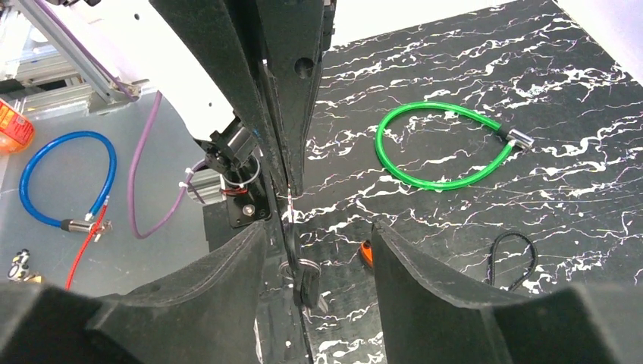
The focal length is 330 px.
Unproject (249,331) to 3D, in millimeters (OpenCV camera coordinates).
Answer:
(-25, 51, 114)

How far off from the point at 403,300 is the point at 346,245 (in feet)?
1.375

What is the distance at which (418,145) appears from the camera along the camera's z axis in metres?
0.581

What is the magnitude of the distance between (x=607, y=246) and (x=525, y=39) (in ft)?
1.487

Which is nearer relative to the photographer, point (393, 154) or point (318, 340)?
point (318, 340)

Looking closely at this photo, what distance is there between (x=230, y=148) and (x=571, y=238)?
1.676 ft

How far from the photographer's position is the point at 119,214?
0.566m

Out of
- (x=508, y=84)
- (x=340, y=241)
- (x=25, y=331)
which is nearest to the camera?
(x=25, y=331)

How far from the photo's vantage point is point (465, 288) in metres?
0.074

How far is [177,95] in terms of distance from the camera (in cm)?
39.4

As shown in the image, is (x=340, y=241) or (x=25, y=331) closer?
(x=25, y=331)

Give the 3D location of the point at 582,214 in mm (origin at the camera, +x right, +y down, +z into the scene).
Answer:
(398, 44, 496)

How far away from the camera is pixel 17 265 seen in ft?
1.709

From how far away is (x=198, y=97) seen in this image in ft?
1.327

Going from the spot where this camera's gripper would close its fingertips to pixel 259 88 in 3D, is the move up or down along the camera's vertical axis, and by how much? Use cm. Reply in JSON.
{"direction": "up", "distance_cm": 5.8}

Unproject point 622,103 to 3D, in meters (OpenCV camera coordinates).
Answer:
(0.542, -0.148, 0.588)

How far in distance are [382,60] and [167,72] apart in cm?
45.9

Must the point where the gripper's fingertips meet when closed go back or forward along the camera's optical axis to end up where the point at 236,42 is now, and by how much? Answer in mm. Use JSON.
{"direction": "back", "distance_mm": 34}

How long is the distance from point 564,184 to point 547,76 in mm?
244

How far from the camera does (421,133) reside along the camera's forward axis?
1.950 feet

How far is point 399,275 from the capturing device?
0.313 feet

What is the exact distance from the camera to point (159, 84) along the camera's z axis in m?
0.383

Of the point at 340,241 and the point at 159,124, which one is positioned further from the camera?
the point at 159,124

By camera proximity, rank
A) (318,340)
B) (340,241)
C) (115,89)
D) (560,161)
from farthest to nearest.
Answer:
(115,89) > (560,161) > (340,241) > (318,340)

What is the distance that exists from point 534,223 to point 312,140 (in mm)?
385

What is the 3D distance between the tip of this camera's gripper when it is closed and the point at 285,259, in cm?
37.1

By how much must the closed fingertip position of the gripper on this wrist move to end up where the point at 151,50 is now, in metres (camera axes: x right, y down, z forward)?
(-0.177, -0.164, 0.204)
